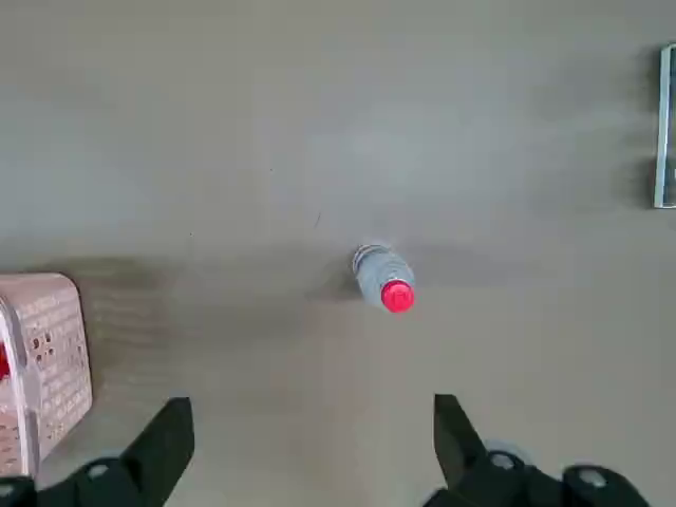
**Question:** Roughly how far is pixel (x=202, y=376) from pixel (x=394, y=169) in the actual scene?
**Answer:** around 43.6 cm

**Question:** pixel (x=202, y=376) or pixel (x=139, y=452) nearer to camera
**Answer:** pixel (x=139, y=452)

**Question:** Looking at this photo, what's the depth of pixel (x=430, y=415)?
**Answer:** around 65.3 cm

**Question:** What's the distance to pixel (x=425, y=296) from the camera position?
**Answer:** around 62.5 cm

